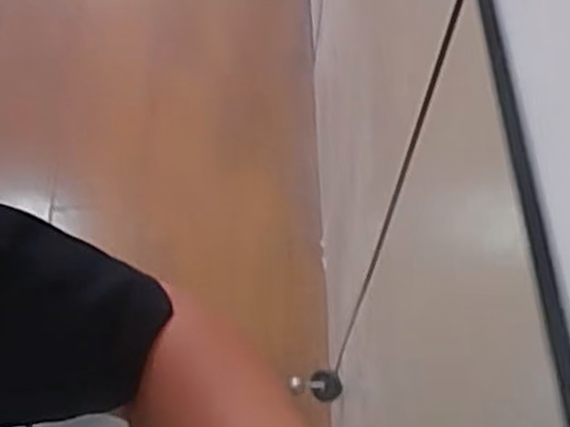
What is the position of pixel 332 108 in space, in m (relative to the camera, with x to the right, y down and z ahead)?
(0.079, -0.174, 1.265)

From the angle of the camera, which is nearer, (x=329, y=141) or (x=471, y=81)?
(x=471, y=81)

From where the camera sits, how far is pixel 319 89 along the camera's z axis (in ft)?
4.202

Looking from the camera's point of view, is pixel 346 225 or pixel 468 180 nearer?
pixel 468 180

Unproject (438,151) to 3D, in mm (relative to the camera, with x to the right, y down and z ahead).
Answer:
(209, -84, 1046)

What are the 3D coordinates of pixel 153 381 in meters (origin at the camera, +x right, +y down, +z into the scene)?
(-0.063, 0.080, 0.366)

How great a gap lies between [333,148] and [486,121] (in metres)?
0.298

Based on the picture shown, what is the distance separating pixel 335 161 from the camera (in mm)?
1251

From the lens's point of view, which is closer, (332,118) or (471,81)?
(471,81)

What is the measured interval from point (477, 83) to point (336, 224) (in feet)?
1.063

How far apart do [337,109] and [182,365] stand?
937mm

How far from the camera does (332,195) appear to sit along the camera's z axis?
1245 millimetres

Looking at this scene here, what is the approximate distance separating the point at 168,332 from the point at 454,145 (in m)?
0.740

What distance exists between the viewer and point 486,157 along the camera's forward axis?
1030mm

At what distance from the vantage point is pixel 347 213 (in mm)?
1206

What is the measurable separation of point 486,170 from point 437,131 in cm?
8.4

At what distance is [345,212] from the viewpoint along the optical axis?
3.986 feet

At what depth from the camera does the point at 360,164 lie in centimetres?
123.4

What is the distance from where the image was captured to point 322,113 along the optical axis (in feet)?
4.190

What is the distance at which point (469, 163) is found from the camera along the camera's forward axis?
1035 millimetres

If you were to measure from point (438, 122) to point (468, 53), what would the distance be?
9.8 cm
